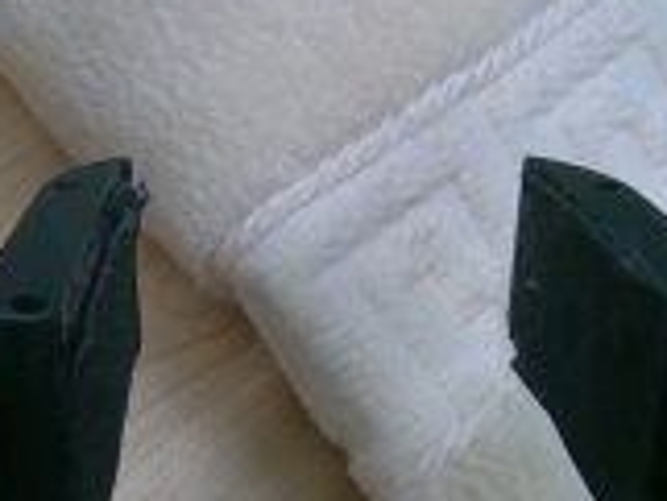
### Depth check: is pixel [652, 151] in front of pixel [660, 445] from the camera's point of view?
no

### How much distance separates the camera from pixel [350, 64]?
About 5.7 in.

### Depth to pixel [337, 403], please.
I'd say 5.3 in.

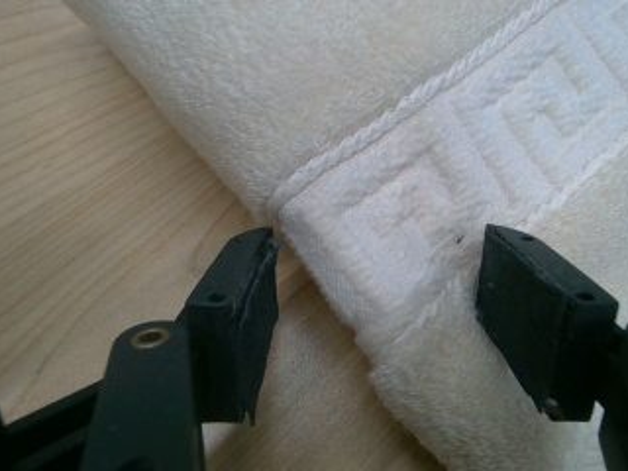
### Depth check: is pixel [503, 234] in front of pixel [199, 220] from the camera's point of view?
yes

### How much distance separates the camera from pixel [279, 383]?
About 4.3 in.

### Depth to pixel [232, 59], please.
I'd say 3.9 in.

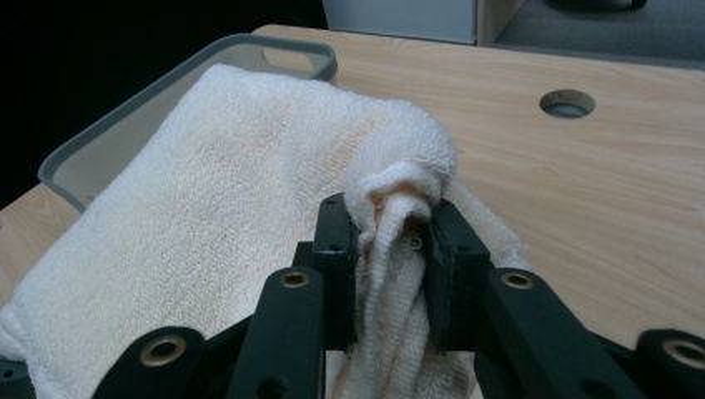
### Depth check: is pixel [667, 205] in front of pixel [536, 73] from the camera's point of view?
yes

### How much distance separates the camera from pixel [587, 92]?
About 14.4 in.

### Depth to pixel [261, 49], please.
I'd say 17.0 in.

